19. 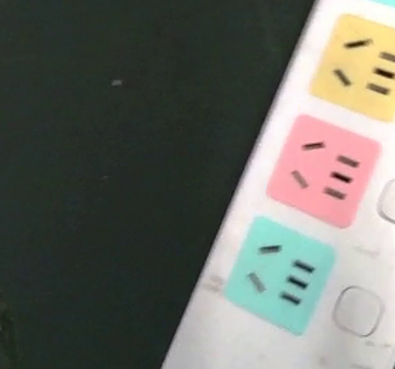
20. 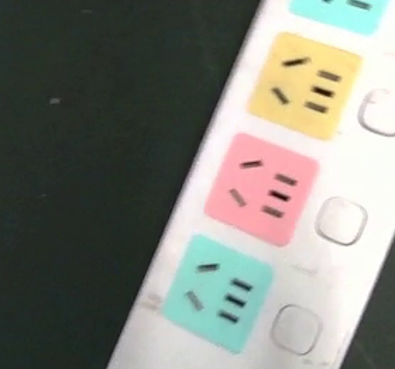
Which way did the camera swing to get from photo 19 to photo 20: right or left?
right
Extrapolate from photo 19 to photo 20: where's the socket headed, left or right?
left
